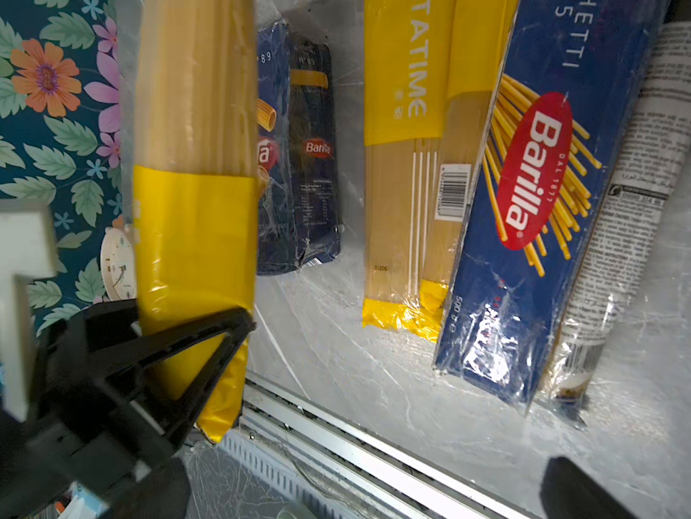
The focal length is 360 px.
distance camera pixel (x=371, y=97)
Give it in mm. Pixel (x=371, y=97) sits about 315 millimeters away.
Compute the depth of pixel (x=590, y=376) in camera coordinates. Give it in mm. 234 millimeters or so.
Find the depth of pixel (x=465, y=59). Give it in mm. 257 millimeters from the camera.
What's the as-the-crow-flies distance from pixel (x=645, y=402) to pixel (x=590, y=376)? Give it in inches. It's about 1.6 inches.
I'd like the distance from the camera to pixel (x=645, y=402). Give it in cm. About 23.2 centimeters.
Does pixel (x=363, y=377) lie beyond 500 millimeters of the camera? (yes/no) no
